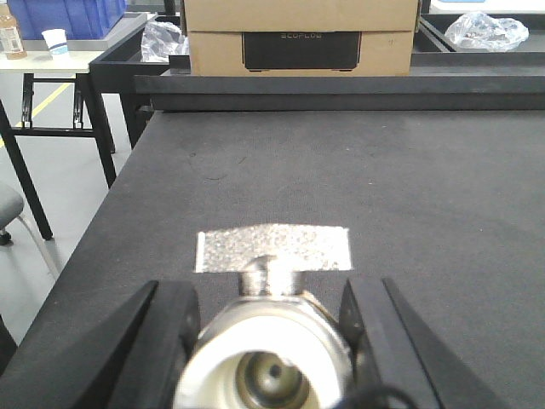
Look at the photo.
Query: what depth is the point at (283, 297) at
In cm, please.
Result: 10.3
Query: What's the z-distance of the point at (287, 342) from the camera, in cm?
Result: 9.0
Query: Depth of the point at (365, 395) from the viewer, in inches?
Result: 3.0
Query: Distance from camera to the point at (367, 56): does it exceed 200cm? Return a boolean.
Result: false
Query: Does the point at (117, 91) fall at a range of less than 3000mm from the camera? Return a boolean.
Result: true
